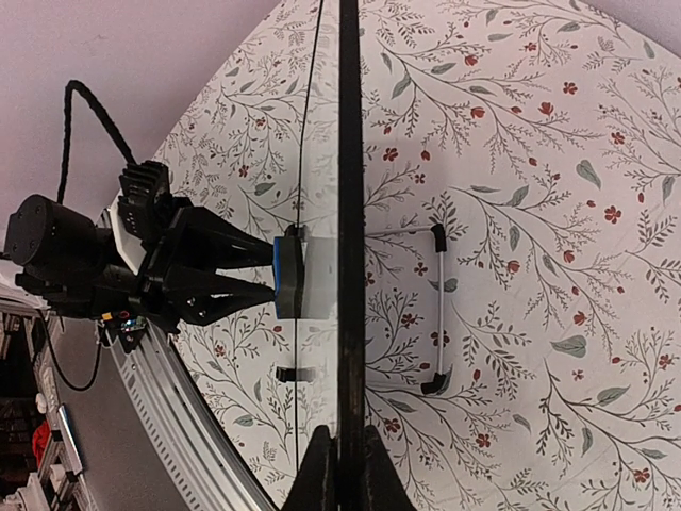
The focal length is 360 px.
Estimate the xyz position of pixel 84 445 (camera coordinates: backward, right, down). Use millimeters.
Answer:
(-553, -540, 400)

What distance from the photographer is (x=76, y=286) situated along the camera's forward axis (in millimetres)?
266

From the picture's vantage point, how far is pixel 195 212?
0.882ft

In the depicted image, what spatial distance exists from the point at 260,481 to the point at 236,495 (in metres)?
0.05

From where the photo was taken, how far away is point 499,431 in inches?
10.87

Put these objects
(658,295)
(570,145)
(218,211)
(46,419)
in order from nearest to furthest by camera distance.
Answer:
(658,295), (570,145), (218,211), (46,419)

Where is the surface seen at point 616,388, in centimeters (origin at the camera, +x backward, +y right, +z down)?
(-23.7, 23.7, 11.6)

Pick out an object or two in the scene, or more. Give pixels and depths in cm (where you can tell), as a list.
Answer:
- eraser (288, 280): 25.0 cm
- thin wire stand (441, 309)

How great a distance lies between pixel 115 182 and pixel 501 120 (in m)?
0.70

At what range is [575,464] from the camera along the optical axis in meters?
0.24

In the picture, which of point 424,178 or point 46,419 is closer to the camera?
point 424,178

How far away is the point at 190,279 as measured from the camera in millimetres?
242

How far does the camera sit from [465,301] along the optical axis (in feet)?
1.03

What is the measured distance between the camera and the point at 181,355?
0.46m

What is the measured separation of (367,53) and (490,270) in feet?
1.03

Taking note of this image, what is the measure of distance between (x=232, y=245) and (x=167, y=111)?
19.45 inches

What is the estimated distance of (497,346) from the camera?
0.965 feet

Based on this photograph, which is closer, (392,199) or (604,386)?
(604,386)
